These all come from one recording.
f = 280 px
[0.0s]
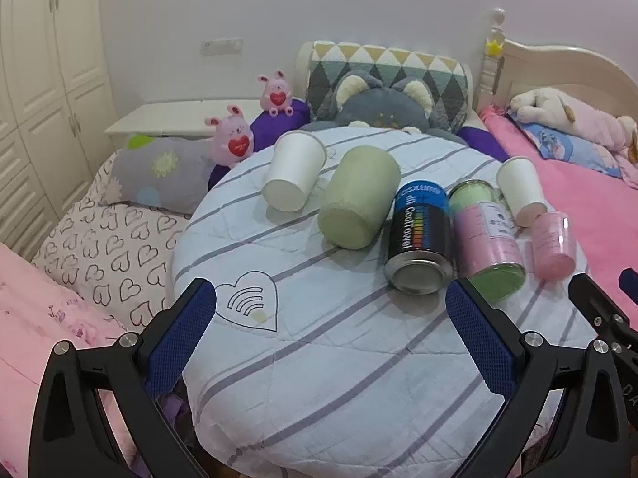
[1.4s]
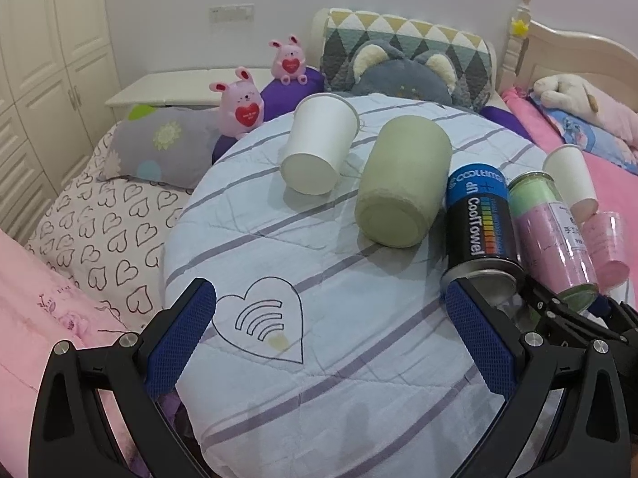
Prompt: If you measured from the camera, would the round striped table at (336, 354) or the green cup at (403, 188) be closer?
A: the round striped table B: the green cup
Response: A

